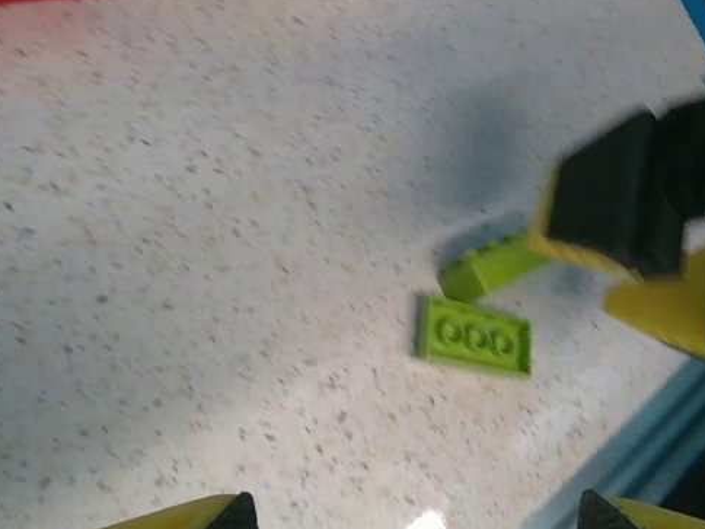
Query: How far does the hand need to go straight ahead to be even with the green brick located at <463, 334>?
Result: The green brick located at <463, 334>: 18.5 cm.
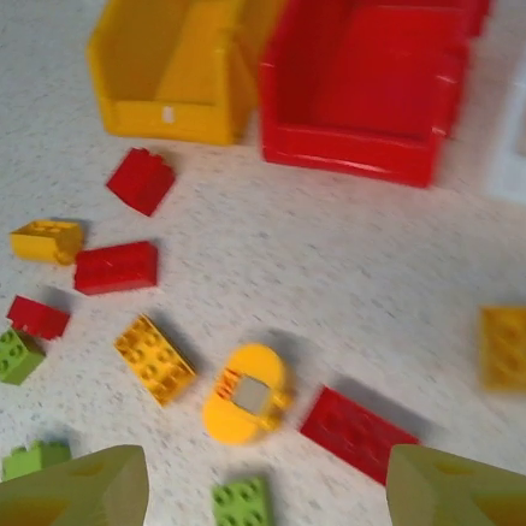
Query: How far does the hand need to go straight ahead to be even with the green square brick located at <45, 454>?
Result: The green square brick located at <45, 454>: 16.5 cm.
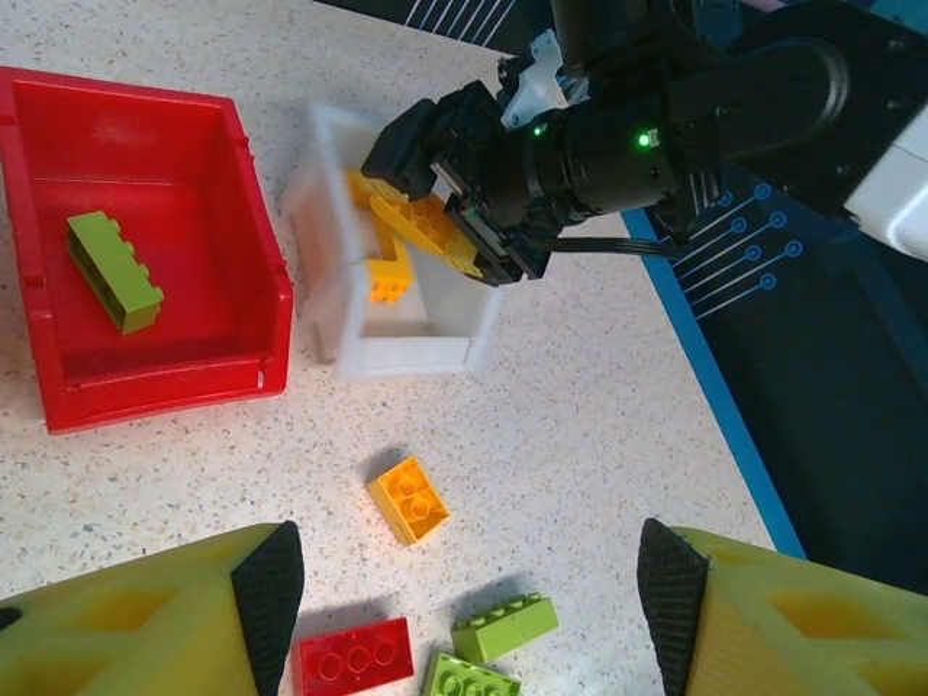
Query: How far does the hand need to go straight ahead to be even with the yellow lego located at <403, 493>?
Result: The yellow lego located at <403, 493>: 22.0 cm.
